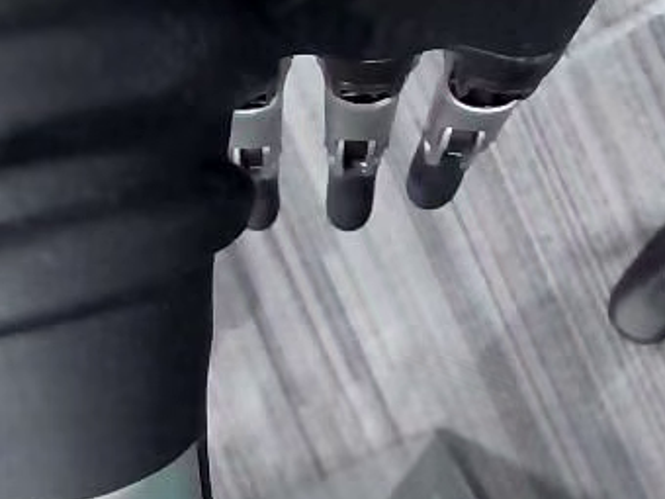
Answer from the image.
camera depth of the surface at (613,136) (m) = 0.570
the surface at (14,182) distance from viewpoint (m) = 0.048
nearer to lens (the surface at (486,290) / the surface at (239,141)) = surface at (239,141)
